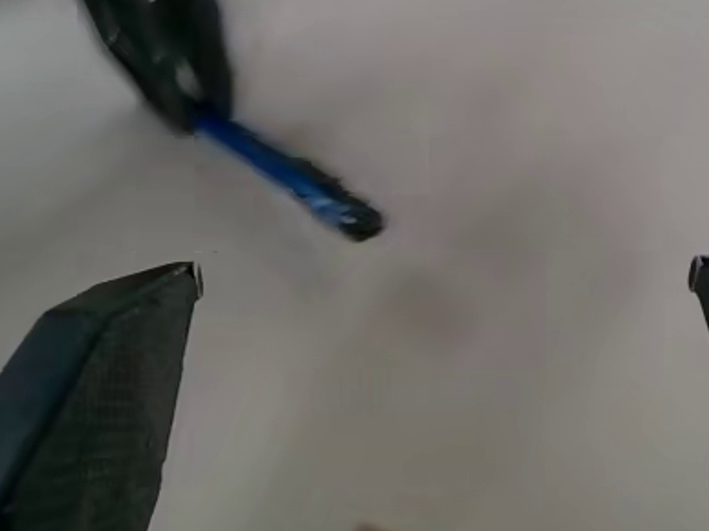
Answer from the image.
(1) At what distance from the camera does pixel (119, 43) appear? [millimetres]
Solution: 222
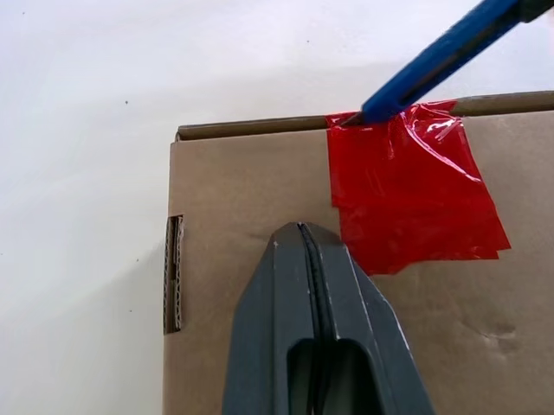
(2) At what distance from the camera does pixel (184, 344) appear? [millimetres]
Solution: 90
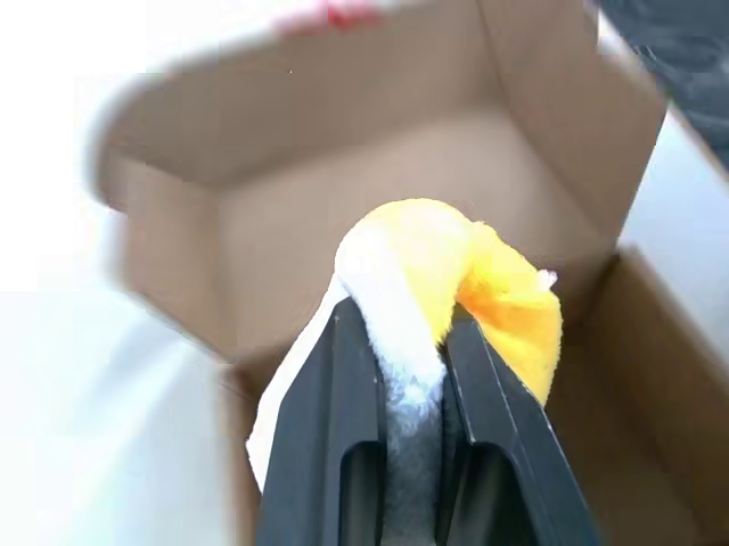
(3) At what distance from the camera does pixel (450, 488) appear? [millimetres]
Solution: 62
